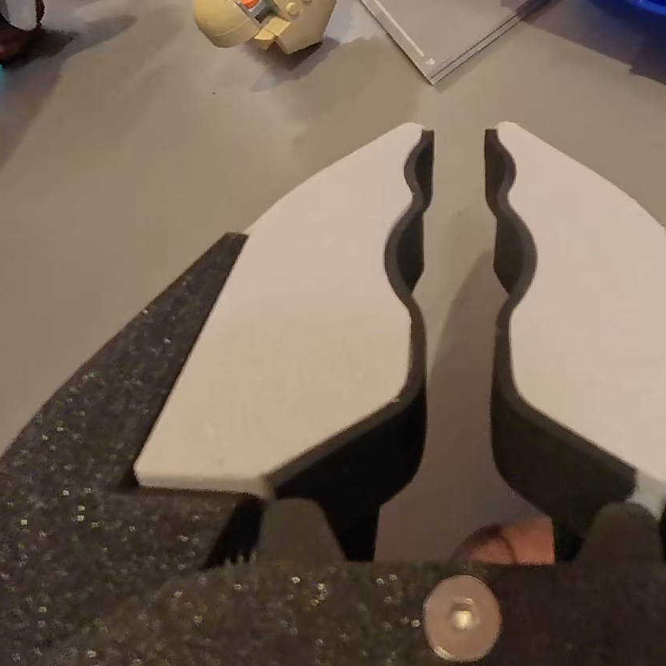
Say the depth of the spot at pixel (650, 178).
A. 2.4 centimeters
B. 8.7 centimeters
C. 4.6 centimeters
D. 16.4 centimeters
D. 16.4 centimeters
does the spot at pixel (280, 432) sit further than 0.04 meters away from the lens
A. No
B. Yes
B. Yes
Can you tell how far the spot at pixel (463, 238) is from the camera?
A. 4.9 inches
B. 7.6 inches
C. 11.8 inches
B. 7.6 inches
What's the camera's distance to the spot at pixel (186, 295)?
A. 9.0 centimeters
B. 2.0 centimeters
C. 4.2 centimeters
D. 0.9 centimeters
A. 9.0 centimeters
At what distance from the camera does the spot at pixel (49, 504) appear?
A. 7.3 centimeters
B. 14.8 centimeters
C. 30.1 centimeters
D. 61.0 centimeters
A. 7.3 centimeters
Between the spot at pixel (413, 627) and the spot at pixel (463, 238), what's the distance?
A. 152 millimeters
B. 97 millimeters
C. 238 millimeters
A. 152 millimeters
